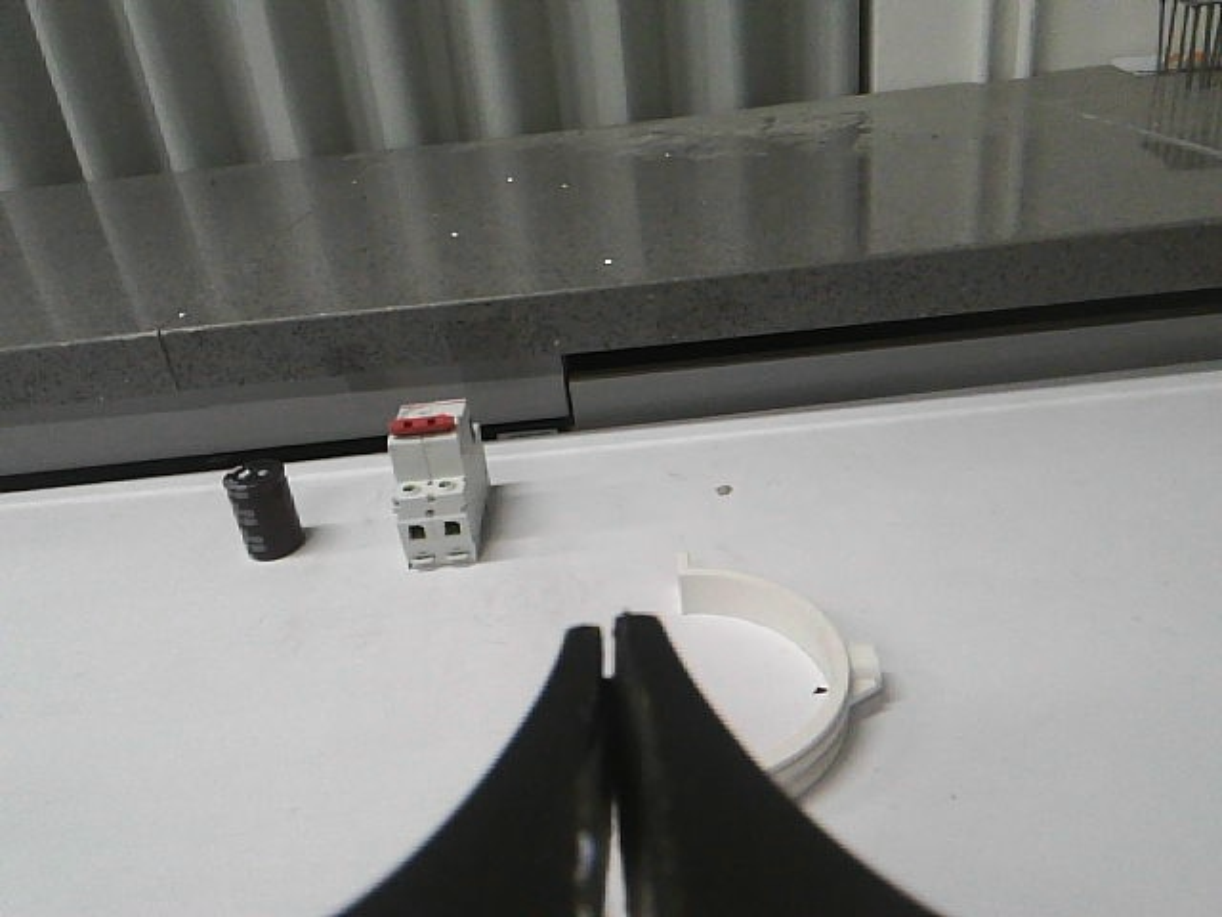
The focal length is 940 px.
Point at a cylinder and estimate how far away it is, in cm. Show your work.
Position in the image: (256, 488)
Edges: (249, 463), (280, 556)
Size in the image = sqrt((280 - 249)^2 + (556 - 463)^2) = 98 px
Real size ≈ 5.1 cm
Depth = focal length * real size / size in the image = 940 * 5.1 / 98 = 48.9 cm
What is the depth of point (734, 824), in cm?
7.1
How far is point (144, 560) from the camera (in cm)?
51.6
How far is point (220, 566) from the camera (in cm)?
50.2
